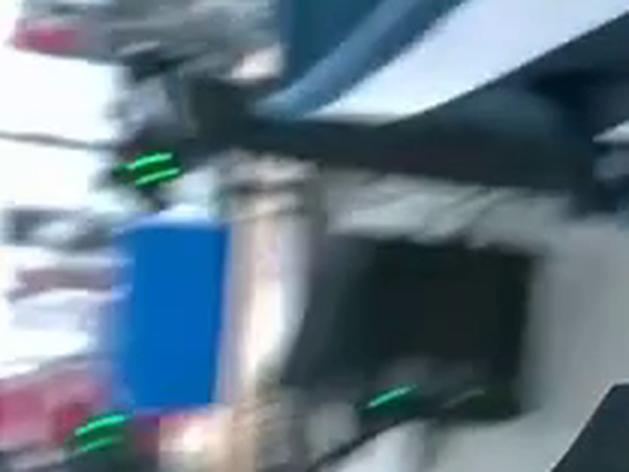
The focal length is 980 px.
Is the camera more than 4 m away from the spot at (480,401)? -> no
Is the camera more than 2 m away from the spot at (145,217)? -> yes
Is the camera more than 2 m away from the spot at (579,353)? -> yes
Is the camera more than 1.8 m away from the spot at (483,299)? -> yes
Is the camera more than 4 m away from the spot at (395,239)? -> no
